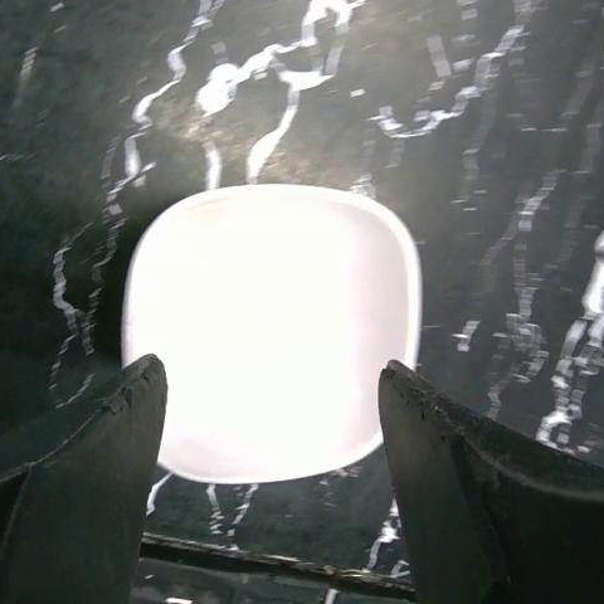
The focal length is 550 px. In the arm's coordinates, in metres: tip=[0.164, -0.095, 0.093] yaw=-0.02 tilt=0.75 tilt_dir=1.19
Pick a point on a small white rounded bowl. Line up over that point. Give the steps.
Small white rounded bowl: pixel (271, 334)
Spot straight below the gripper: (234, 337)
Gap right in the image ≈ 0.014 m
Gap up in the image ≈ 0.000 m
Image right, in the arm's axes = (cos(yaw), sin(yaw)) = (cos(-0.02), sin(-0.02)) = (1.000, -0.020)
Image up, in the arm's axes = (-sin(yaw), cos(yaw)) = (0.020, 1.000)
Move = gap right × image right + gap up × image up = 0.014 × (1.000, -0.020) + 0.000 × (0.020, 1.000) = (0.014, 0.000) m
Goal = tip + move = (0.164, -0.095) + (0.014, 0.000) = (0.178, -0.095) m
Distance to move = √(0.014² + 0.000²) = 0.014 m
Lined up before the move (within 0.02 m)? 0.014 < 0.02, so yes
